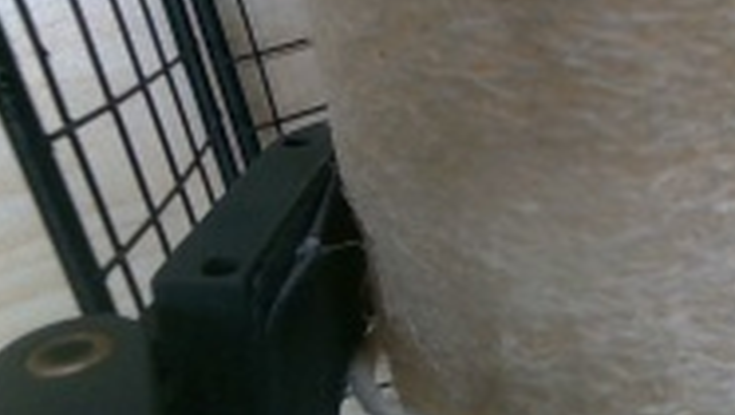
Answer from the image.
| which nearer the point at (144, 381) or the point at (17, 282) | point at (144, 381) |
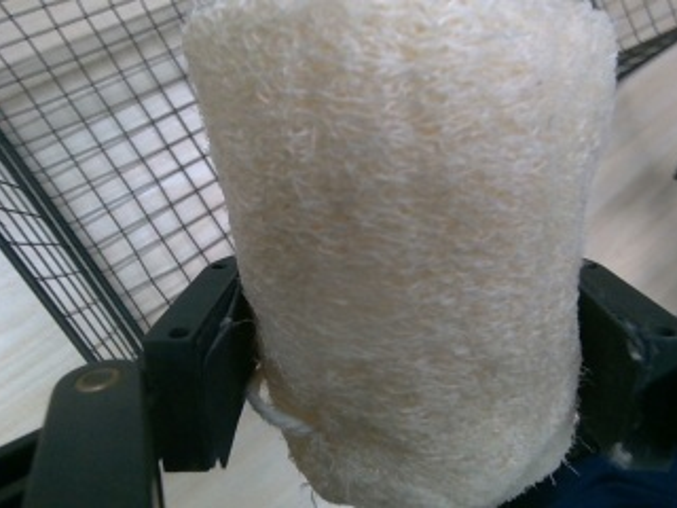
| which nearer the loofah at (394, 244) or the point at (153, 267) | loofah at (394, 244) |
